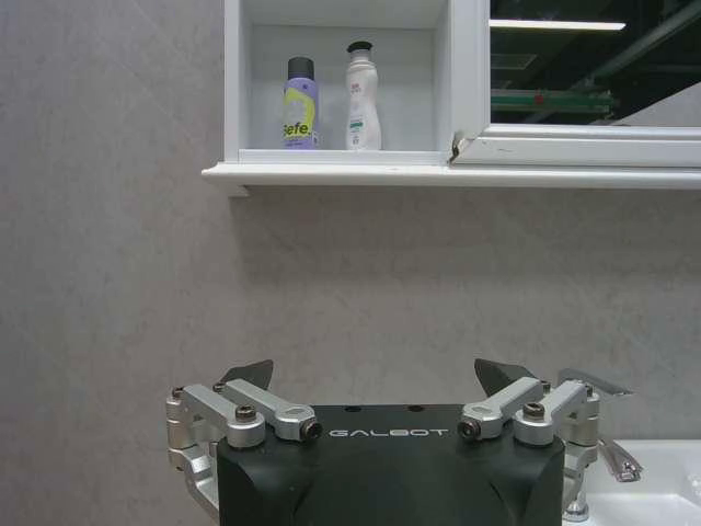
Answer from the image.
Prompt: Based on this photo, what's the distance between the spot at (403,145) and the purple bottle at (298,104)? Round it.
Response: 15 cm

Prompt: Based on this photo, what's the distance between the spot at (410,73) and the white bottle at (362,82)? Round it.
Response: 12 cm

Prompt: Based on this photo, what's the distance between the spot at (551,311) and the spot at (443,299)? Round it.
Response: 17 cm

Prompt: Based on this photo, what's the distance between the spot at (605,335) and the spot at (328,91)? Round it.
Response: 55 cm

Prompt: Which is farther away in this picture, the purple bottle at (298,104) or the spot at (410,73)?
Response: the spot at (410,73)

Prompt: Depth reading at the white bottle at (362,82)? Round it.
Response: 55 cm

